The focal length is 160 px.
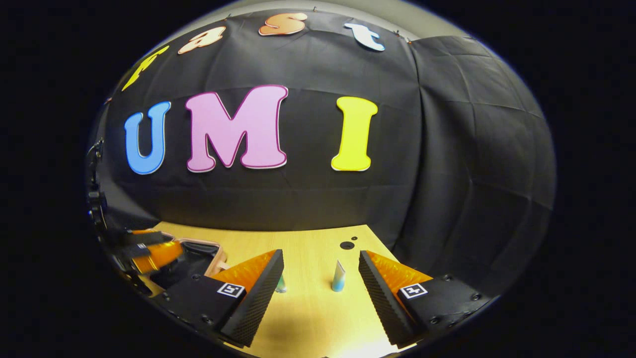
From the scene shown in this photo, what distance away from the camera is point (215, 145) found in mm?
432

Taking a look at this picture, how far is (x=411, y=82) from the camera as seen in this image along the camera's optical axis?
53.0 centimetres

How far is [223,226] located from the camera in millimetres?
608

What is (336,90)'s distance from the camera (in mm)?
475

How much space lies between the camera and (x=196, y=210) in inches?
20.83

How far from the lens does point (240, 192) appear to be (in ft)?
1.743

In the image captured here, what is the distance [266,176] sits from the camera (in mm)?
525

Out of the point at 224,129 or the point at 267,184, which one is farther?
the point at 267,184

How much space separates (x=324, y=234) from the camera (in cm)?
65.4

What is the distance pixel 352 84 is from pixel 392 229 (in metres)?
0.821

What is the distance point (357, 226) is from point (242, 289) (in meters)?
0.707

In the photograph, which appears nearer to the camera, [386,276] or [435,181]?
[386,276]

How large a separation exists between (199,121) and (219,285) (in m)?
0.554

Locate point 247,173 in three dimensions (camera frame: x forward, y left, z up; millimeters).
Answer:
(504, 239, 39)

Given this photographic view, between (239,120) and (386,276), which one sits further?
(239,120)

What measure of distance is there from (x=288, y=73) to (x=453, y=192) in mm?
874

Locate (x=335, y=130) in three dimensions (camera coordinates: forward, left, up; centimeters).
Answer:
(52.3, -6.0, 20.9)
